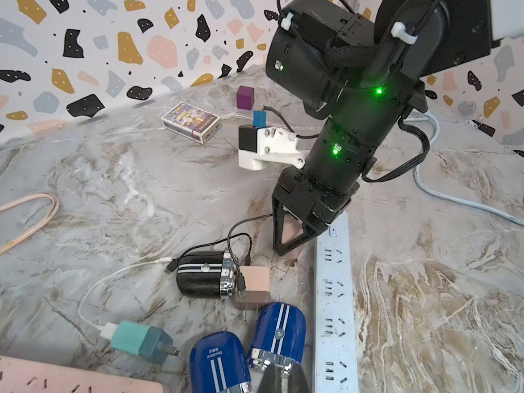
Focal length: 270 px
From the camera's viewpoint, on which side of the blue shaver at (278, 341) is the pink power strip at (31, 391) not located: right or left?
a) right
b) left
a

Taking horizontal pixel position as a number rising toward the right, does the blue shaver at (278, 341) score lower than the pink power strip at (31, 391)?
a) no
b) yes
a

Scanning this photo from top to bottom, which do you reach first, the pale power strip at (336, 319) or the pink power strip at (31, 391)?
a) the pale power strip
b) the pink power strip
a

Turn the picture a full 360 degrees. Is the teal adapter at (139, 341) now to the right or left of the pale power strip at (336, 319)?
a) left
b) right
a

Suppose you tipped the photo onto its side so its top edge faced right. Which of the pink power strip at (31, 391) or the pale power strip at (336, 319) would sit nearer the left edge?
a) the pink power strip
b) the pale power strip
a

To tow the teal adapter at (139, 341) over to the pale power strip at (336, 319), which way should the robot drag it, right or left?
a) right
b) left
a

